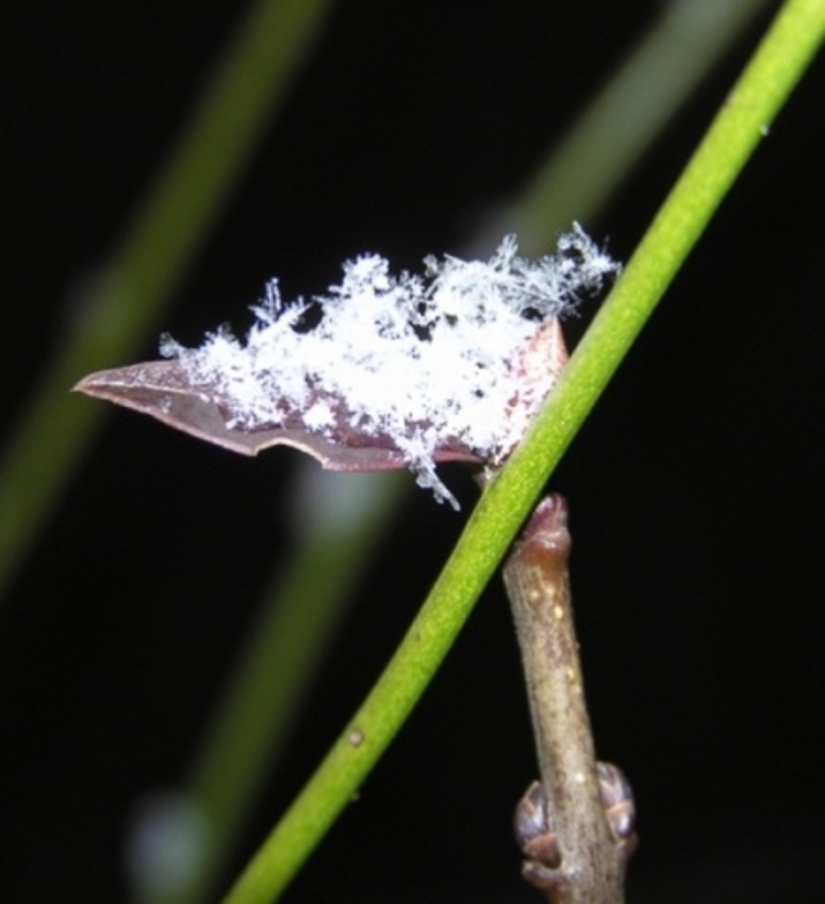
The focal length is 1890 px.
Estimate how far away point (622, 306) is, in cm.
7.6
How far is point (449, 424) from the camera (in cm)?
8.7
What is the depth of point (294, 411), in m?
0.086
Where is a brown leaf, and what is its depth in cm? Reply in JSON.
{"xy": [213, 420], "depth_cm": 8.3}
